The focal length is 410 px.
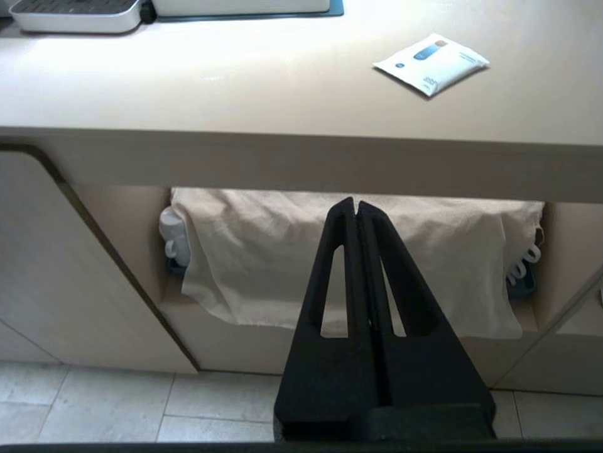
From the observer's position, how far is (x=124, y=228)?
724mm

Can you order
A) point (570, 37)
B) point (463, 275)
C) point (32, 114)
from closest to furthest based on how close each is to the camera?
point (32, 114)
point (570, 37)
point (463, 275)

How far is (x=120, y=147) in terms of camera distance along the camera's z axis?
51.5 centimetres

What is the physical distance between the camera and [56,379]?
1.227 meters

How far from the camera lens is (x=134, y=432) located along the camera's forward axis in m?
1.120

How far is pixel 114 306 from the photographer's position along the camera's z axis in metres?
0.860

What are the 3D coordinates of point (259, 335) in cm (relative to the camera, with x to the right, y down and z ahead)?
(-9.3, 24.8, 94.0)

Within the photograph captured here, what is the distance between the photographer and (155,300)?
2.830 feet

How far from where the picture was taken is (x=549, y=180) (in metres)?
0.482

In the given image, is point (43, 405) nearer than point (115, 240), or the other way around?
point (115, 240)

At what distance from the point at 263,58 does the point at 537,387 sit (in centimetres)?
106.8

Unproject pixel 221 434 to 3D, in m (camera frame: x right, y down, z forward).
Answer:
(-0.212, 0.553, 1.099)

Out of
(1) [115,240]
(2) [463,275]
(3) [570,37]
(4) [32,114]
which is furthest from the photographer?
(2) [463,275]

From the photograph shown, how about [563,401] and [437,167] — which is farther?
[563,401]

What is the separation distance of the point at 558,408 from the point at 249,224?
0.984 meters

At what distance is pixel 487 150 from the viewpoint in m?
0.455

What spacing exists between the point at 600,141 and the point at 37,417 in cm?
142.4

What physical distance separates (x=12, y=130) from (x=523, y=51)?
66.4 centimetres

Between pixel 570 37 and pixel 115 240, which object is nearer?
pixel 570 37

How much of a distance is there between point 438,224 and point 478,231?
0.073 metres

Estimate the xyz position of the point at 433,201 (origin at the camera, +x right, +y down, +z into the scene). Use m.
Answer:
(0.250, -0.046, 0.774)

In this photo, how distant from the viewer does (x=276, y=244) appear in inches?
32.80

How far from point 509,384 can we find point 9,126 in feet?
3.903
